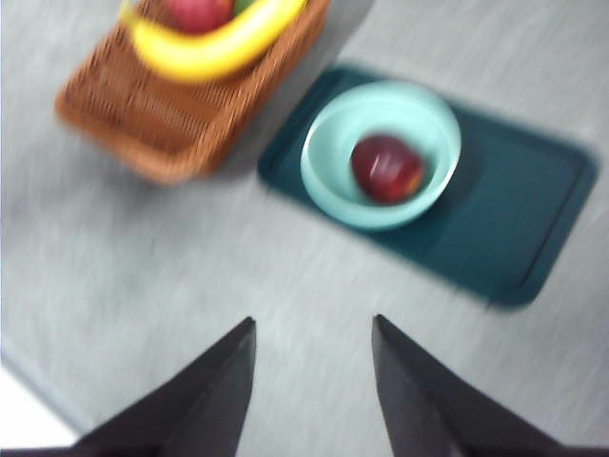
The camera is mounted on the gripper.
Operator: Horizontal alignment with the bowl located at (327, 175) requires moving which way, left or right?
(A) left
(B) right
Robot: (B)
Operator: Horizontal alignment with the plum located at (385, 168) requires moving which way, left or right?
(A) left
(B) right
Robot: (B)
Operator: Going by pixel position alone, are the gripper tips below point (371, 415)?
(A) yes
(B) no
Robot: (B)
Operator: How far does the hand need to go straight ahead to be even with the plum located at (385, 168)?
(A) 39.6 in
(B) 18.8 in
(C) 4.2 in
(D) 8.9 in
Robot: (D)
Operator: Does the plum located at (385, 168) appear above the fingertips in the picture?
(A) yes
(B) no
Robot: (A)
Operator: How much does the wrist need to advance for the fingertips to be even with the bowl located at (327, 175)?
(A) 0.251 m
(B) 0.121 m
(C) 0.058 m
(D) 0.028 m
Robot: (A)
